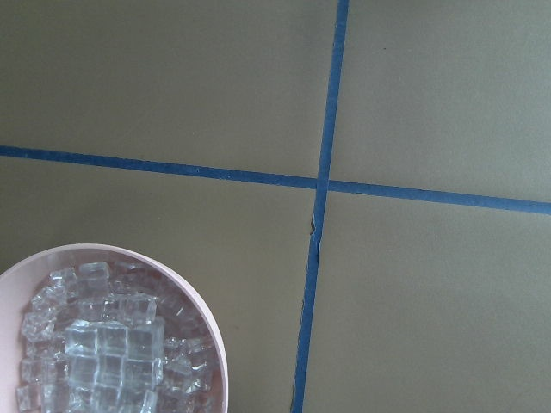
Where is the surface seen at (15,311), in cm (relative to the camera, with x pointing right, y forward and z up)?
(-21.1, 32.0, -8.6)

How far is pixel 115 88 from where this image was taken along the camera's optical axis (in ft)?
1.275

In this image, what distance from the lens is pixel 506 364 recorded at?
0.350 meters

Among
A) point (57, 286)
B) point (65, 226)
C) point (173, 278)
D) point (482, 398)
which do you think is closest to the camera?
point (173, 278)

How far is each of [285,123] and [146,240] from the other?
0.172 metres

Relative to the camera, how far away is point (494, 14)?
1.203 ft

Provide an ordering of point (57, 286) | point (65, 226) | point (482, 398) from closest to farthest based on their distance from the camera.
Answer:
point (57, 286) < point (482, 398) < point (65, 226)

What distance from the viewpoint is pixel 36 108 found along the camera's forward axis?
0.393 meters

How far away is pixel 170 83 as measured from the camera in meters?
0.385

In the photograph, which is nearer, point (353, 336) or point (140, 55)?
point (353, 336)

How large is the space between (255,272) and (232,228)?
0.046 meters

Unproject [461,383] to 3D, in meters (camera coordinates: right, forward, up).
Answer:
(0.164, 0.352, -0.158)

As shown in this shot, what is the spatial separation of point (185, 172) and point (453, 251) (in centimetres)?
25.7

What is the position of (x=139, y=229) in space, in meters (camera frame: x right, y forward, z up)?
(-0.131, 0.379, -0.023)

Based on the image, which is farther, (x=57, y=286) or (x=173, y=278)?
(x=57, y=286)

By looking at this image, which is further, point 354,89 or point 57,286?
point 354,89

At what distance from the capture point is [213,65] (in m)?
0.383

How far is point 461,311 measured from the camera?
1.165 ft

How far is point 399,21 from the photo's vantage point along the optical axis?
372 mm

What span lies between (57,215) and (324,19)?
31.8cm

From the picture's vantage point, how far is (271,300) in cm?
36.7

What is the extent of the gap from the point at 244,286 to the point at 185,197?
101mm

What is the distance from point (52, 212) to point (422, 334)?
1.200 feet
